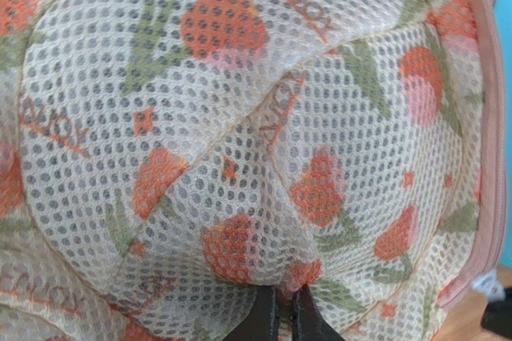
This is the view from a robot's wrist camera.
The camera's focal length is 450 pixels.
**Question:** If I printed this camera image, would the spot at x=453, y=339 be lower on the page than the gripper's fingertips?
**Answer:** Yes.

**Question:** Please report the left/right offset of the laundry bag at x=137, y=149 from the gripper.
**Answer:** Something like 38 millimetres left.

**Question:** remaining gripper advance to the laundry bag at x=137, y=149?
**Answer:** Still 8 millimetres.

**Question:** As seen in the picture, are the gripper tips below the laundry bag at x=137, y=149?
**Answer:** Yes.

